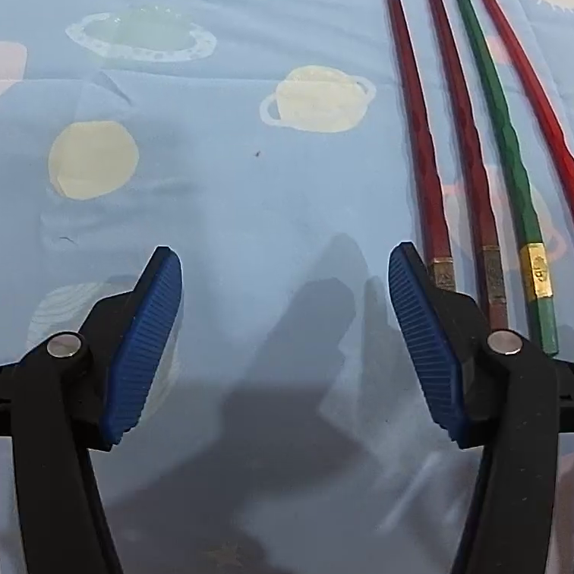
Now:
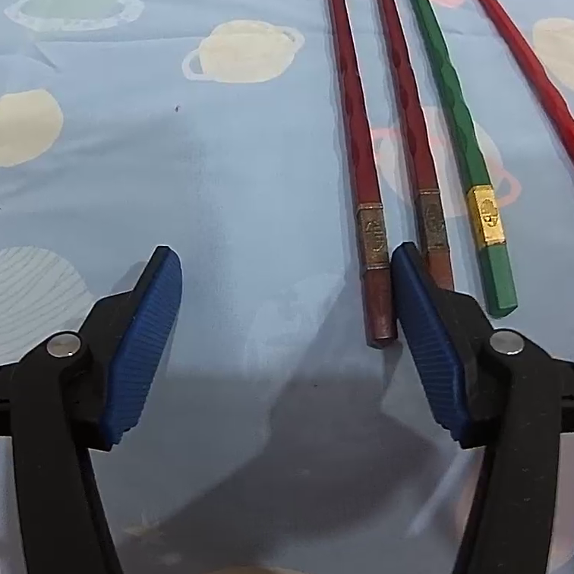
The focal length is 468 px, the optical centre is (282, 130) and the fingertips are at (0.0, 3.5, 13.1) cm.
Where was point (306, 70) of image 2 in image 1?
[379, 122]
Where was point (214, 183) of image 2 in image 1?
[296, 232]
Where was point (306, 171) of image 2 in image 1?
[382, 223]
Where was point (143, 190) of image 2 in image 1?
[227, 236]
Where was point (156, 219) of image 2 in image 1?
[238, 265]
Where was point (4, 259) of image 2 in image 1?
[80, 294]
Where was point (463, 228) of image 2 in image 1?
[516, 281]
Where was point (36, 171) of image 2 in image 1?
[113, 208]
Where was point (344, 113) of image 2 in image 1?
[416, 168]
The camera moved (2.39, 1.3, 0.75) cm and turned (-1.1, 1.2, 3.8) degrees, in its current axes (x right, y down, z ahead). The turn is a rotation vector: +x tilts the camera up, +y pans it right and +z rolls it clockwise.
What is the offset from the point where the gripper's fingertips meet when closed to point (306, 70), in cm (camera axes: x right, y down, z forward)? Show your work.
Match in image 1: (379, 122)
Lens distortion: small
With the camera's turn undone = (379, 122) rotated by (1.1, -1.2, -3.8) degrees = (368, 107)
Shift in x = 368 − 306 = 62 px
Pixels from centre = 368 − 282 = 86 px
Depth = (focal length × move right − pixels from centre × move ahead) ÷ shift = (468 × 2.39 − 86 × 0.75) ÷ 62 = (1118.52 − 64.5) ÷ 62 = 1054.02 ÷ 62 = 17.0 cm
Right of the camera = (x − centre x) × depth ÷ focal length = (306 − 282) × 17.0 ÷ 468 = 0.9 cm
Down from the camera = (y − centre y) × depth ÷ focal length = (70 − 130) × 17.0 ÷ 468 = -2.2 cm
From the fingertips = (right, down, depth) − fingertips = (0.9, -2.2, 17.0) − (0.0, 3.5, 13.1) = (0.9, -5.7, 3.9) cm
Between the fingers? no
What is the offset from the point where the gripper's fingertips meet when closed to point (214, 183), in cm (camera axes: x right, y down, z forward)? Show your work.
Match in image 1: (296, 232)
Lens distortion: small
With the camera's turn undone = (296, 232) rotated by (1.1, -1.2, -3.8) degrees = (293, 222)
Shift in x = 293 − 214 = 79 px
Pixels from centre = 293 − 282 = 11 px
Depth = (focal length × move right − pixels from centre × move ahead) ÷ shift = (468 × 2.39 − 11 × 0.75) ÷ 79 = (1118.52 − 8.25) ÷ 79 = 1110.27 ÷ 79 = 14.1 cm
Right of the camera = (x − centre x) × depth ÷ focal length = (214 − 282) × 14.1 ÷ 468 = -2.0 cm
Down from the camera = (y − centre y) × depth ÷ focal length = (183 − 130) × 14.1 ÷ 468 = 1.6 cm
From the fingertips = (right, down, depth) − fingertips = (-2.0, 1.6, 14.1) − (0.0, 3.5, 13.1) = (-2.0, -1.9, 1.0) cm
Between the fingers? no
